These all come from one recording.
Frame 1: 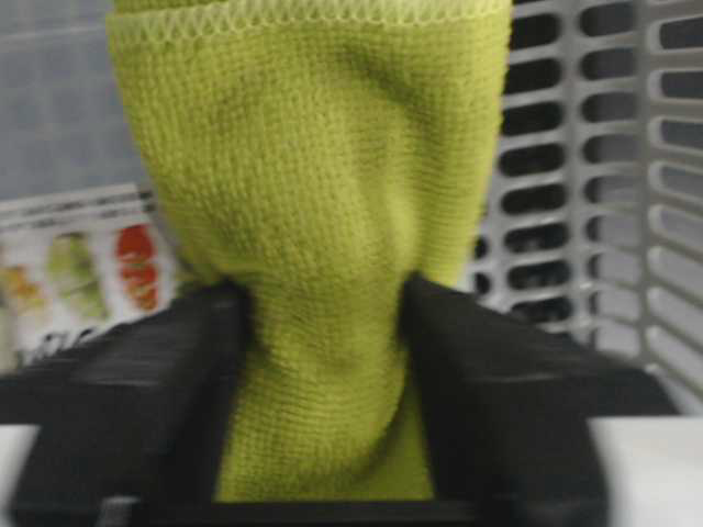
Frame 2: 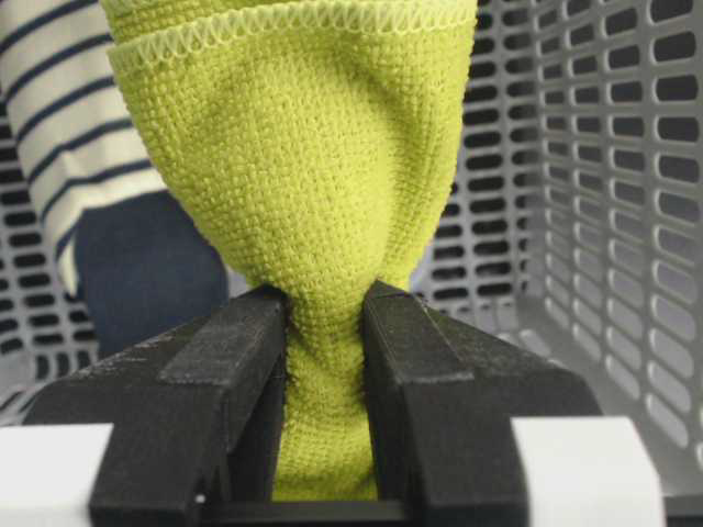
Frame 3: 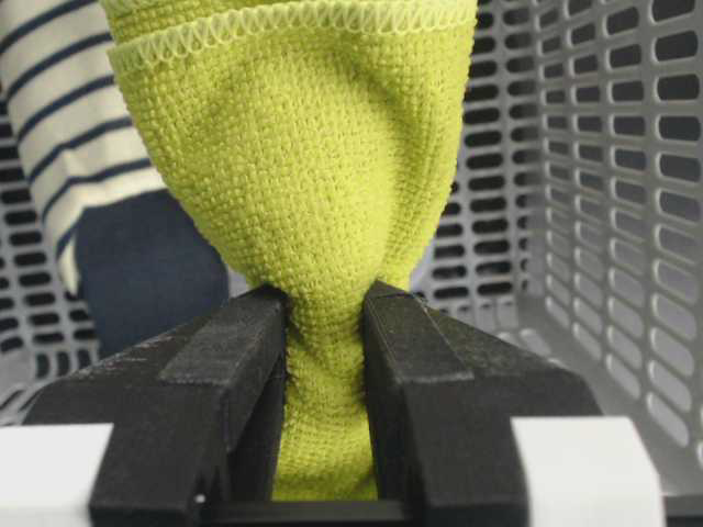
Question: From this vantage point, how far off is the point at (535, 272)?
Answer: Looks like 475mm.

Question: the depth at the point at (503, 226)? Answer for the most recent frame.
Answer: Estimated at 481mm.

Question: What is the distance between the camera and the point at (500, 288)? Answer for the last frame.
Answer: 489mm from the camera.

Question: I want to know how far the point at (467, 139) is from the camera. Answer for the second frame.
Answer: The camera is 455mm from the point at (467, 139).

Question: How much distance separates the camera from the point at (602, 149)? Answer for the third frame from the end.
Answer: Maybe 240mm.

